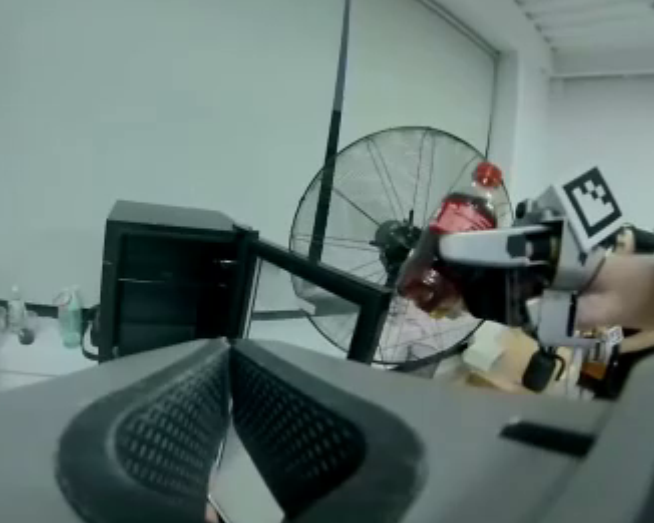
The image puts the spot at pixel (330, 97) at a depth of 144 cm.
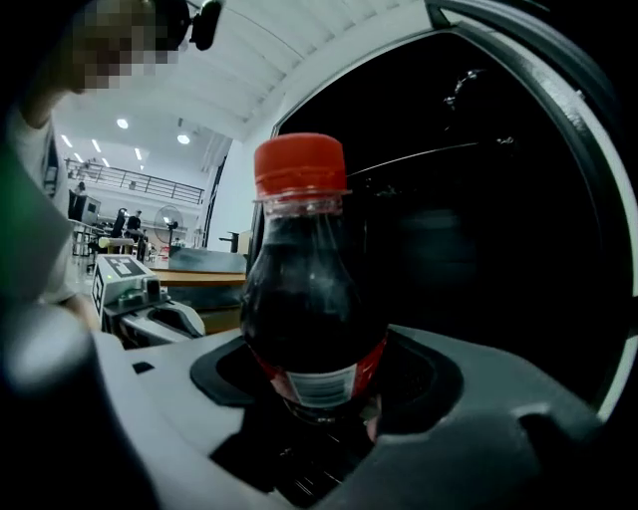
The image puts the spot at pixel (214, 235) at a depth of 219 cm.
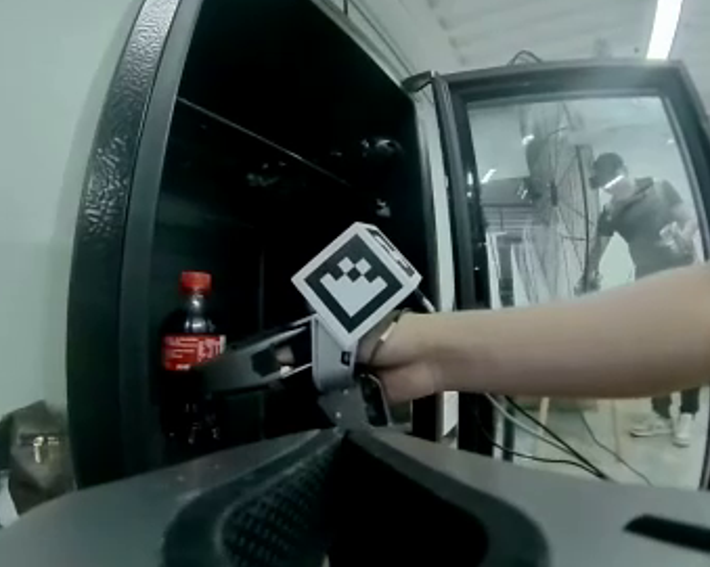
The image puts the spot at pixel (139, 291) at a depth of 12 cm.
